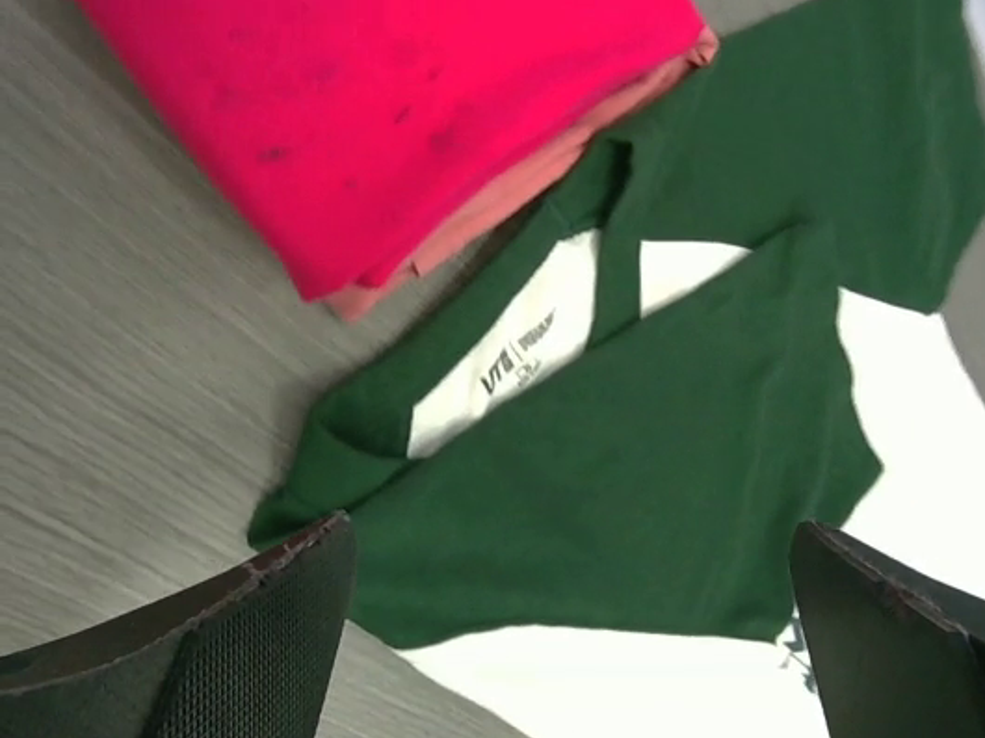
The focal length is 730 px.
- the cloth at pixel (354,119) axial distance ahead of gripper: 5 in
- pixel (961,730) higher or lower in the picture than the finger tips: Lower
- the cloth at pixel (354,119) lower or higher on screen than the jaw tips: Higher
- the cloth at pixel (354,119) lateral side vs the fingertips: Left
